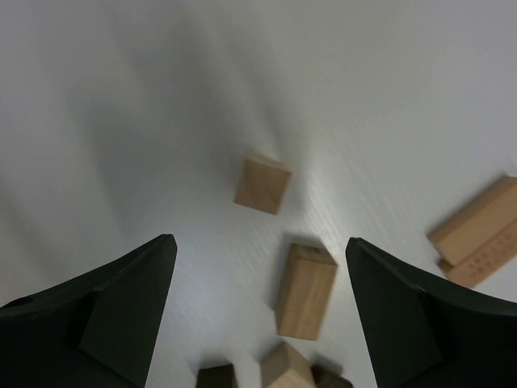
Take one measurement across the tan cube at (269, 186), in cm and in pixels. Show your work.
Physical size ≈ 2.9 cm
Opposite edges: (240, 177), (285, 191)
Apparent size = √((285 − 240)² + (191 − 177)²) = 47 px
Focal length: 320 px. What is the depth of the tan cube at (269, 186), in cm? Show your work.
Distance = focal length × physical size / apparent size = 320 × 2.9 / 47 = 19.7 cm
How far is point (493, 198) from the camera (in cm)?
22.7
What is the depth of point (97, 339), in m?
0.080
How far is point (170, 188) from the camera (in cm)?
22.4
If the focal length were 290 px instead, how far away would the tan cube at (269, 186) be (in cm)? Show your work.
Distance = focal length × physical size / apparent size = 290 × 2.9 / 47 = 17.9 cm
